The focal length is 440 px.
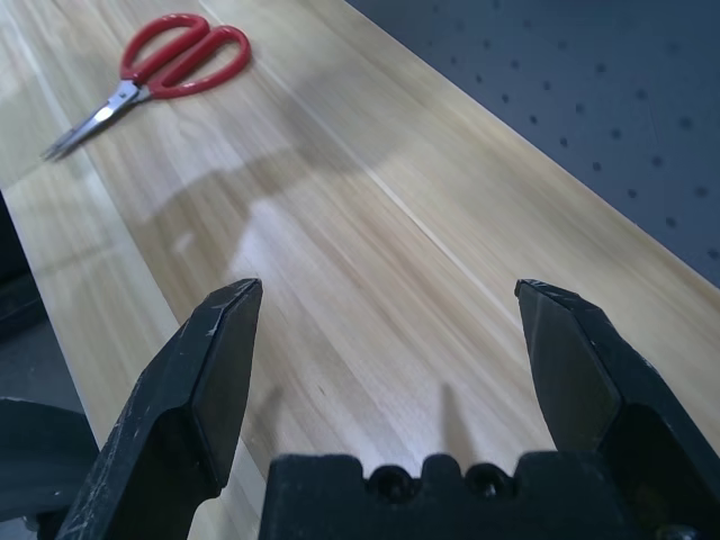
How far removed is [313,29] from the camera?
35.4 centimetres

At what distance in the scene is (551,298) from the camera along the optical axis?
0.108 meters

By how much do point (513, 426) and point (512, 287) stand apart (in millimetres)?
69

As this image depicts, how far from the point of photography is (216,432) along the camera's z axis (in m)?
0.087

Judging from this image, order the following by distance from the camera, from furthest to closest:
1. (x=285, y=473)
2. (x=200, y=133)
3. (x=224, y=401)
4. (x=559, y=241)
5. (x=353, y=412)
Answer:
1. (x=200, y=133)
2. (x=559, y=241)
3. (x=353, y=412)
4. (x=224, y=401)
5. (x=285, y=473)

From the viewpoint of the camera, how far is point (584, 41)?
0.716ft

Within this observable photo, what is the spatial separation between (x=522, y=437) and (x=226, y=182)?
20.9cm

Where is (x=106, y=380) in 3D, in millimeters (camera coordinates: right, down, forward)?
(-115, 52, 202)

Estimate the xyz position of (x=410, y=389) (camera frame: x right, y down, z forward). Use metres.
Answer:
(0.024, 0.054, 0.197)

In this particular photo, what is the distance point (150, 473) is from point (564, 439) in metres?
0.082

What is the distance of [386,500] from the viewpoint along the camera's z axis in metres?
0.058

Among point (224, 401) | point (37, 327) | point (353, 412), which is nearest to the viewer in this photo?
point (224, 401)

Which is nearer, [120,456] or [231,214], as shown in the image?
[120,456]

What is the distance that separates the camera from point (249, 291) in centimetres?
11.7

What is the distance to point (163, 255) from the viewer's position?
0.785 ft

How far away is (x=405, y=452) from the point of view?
183 millimetres

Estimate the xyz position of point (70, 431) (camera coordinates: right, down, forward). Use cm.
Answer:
(-22.3, 12.7, 34.2)

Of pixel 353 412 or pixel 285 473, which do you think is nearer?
pixel 285 473

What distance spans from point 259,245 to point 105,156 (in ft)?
0.426

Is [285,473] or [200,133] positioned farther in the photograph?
[200,133]

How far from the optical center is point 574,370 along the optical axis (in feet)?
0.308

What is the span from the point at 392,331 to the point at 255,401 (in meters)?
0.070

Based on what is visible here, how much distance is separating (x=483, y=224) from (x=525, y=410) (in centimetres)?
10.2
